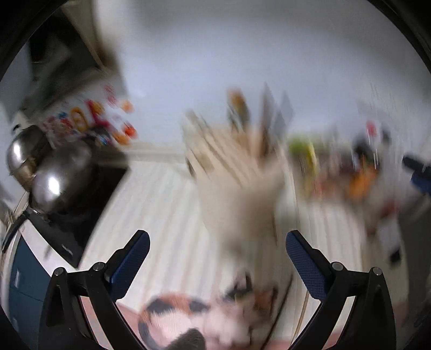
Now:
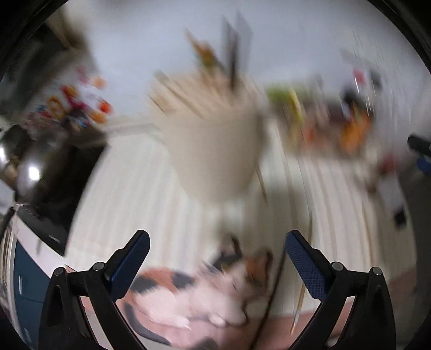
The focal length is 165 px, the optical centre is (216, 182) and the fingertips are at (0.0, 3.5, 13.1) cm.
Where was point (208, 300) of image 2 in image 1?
[220, 324]
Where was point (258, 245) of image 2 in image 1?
[267, 281]
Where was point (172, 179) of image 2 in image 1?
[195, 213]
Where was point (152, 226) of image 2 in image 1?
[173, 256]
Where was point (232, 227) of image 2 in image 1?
[246, 264]
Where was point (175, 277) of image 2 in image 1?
[191, 304]
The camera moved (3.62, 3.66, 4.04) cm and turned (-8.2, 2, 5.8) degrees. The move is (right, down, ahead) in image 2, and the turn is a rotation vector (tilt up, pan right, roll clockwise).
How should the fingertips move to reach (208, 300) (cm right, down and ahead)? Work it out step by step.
In image 1: (220, 324)
Lens distortion: too large to triangulate
Depth: about 21.8 cm
Right of the camera: about -1.2 cm
Down from the camera: about 19.2 cm
From the fingertips = (right, down, depth) - fingertips = (-1.2, 19.2, 21.8) - (0.0, 3.5, 13.1) = (-1.2, 15.7, 8.7) cm
Is that point where the fingertips would close? no
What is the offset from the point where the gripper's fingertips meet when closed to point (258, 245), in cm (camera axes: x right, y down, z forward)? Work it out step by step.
In image 1: (267, 281)
Lens distortion: too large to triangulate
Depth: about 26.3 cm
Right of the camera: about 7.2 cm
Down from the camera: about 10.8 cm
From the fingertips = (right, down, depth) - fingertips = (7.2, 10.8, 26.3) - (0.0, 3.5, 13.1) = (7.2, 7.3, 13.2) cm
Is that point where the fingertips would close? no
